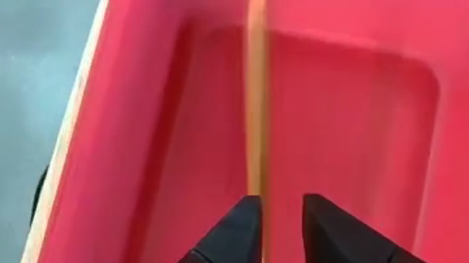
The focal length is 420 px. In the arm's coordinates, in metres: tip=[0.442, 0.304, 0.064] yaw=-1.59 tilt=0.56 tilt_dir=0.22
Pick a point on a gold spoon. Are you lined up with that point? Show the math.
Gold spoon: pixel (255, 99)
Going straight down, the gripper lands at: (296, 218)
Error right in the image ~ -0.015 m
Error up in the image ~ 0.047 m
Image right, in the arm's axes = (cos(yaw), sin(yaw)) = (cos(-1.59), sin(-1.59)) = (-0.019, -1.000)
Image up, in the arm's axes = (-sin(yaw), cos(yaw)) = (1.000, -0.019)
Move = error right * image right + error up * image up = -0.015 * (-0.019, -1.000) + 0.047 * (1.000, -0.019) = (0.047, 0.014) m
New position = tip + move = (0.442, 0.304) + (0.047, 0.014) = (0.489, 0.318) m
Distance to move = sqrt(0.047**2 + 0.014**2) = 0.049 m
Lined up (within 0.02 m)? 0.049 >= 0.02, so no
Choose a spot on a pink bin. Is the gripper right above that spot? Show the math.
Pink bin: pixel (454, 99)
Going straight down, the gripper lands at: (296, 218)
Error right in the image ~ 0.060 m
Error up in the image ~ 0.044 m
Image right, in the arm's axes = (cos(yaw), sin(yaw)) = (cos(-1.59), sin(-1.59)) = (-0.019, -1.000)
Image up, in the arm's axes = (-sin(yaw), cos(yaw)) = (1.000, -0.019)
Move = error right * image right + error up * image up = 0.060 * (-0.019, -1.000) + 0.044 * (1.000, -0.019) = (0.043, -0.061) m
New position = tip + move = (0.442, 0.304) + (0.043, -0.061) = (0.485, 0.243) m
Distance to move = sqrt(0.043**2 + (-0.061)**2) = 0.075 m
Lined up (within 0.02 m)? 0.075 >= 0.02, so no
